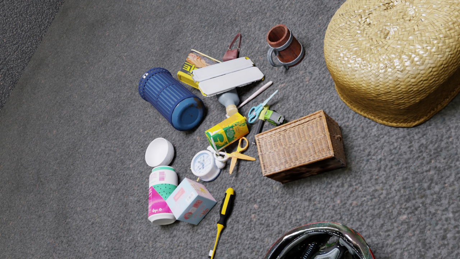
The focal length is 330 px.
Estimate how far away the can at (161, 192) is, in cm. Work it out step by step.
Edges: (163, 165), (162, 225)
True size across the view ≈ 18.3 cm
Size in pixels = √((163 − 162)² + (225 − 165)²) = 60 px
Distance = focal length × true size / size in pixels = 330 × 18.3 / 60 = 100.7 cm
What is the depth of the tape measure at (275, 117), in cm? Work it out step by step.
Edges: (266, 112), (284, 122)
True size across the view ≈ 5.9 cm
Size in pixels = √((284 − 266)² + (122 − 112)²) = 21 px
Distance = focal length × true size / size in pixels = 330 × 5.9 / 21 = 92.7 cm
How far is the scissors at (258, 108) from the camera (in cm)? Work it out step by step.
Edges: (277, 89), (251, 123)
True size across the view ≈ 12.4 cm
Size in pixels = √((277 − 251)² + (123 − 89)²) = 43 px
Distance = focal length × true size / size in pixels = 330 × 12.4 / 43 = 95.2 cm
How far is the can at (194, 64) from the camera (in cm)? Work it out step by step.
Edges: (206, 55), (188, 85)
True size across the view ≈ 11.9 cm
Size in pixels = √((206 − 188)² + (85 − 55)²) = 35 px
Distance = focal length × true size / size in pixels = 330 × 11.9 / 35 = 112.2 cm
